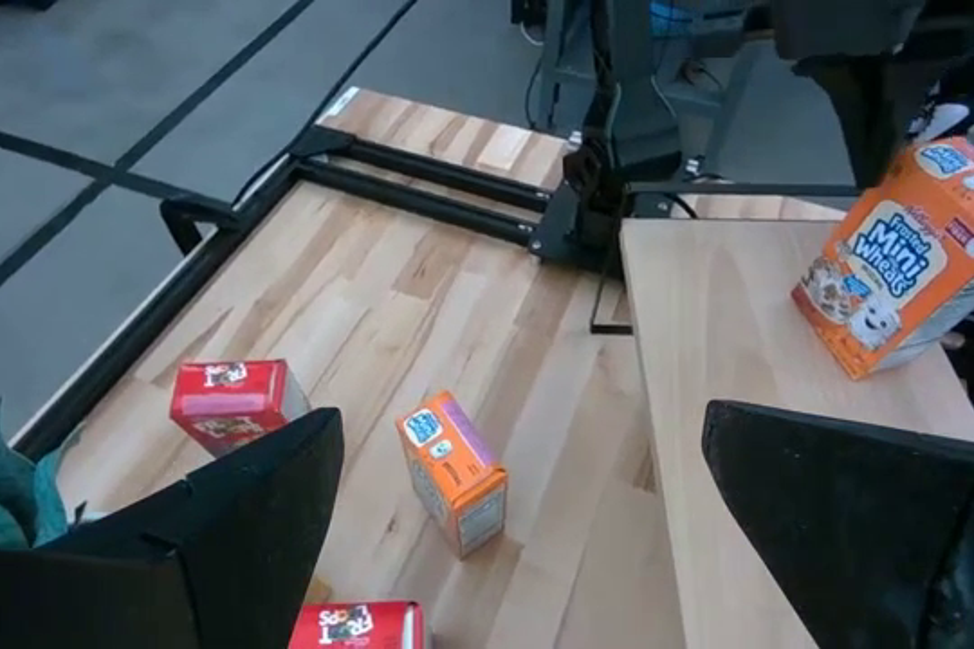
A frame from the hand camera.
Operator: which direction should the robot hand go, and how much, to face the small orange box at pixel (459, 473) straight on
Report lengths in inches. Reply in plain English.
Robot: The move is 0.6 inches left and 5.9 inches down.
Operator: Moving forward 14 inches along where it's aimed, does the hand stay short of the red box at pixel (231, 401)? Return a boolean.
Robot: False
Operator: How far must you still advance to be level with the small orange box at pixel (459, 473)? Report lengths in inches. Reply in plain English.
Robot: Around 8.2 inches forward.
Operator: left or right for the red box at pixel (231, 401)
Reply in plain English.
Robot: I'd say left.
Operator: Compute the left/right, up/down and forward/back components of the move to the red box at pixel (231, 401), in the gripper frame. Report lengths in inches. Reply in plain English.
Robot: Using the gripper's own axes, the move from the fingertips to the red box at pixel (231, 401) is 6.6 inches left, 4.8 inches down and 9.9 inches forward.
